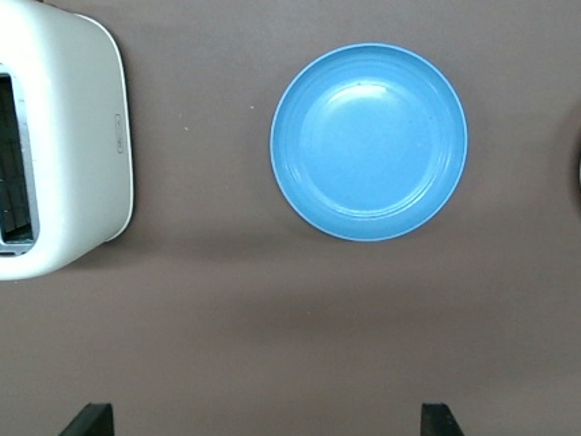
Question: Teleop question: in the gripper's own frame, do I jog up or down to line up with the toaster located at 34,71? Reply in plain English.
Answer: In the tool frame, the vertical direction toward the toaster located at 34,71 is up.

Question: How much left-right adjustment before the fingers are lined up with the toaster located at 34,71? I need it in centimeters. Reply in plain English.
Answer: The side-to-side move that centers the gripper on the toaster located at 34,71 is 18.9 centimeters to the left.

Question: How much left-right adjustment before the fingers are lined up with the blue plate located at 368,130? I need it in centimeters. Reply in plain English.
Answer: The side-to-side move that centers the gripper on the blue plate located at 368,130 is 7.8 centimeters to the right.

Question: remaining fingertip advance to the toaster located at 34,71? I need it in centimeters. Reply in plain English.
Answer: To be level with the toaster located at 34,71, the gripper must still advance 23.2 centimeters.

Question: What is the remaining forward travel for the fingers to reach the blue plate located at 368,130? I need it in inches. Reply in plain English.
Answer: To be level with the blue plate located at 368,130, the gripper must still advance 15.3 inches.

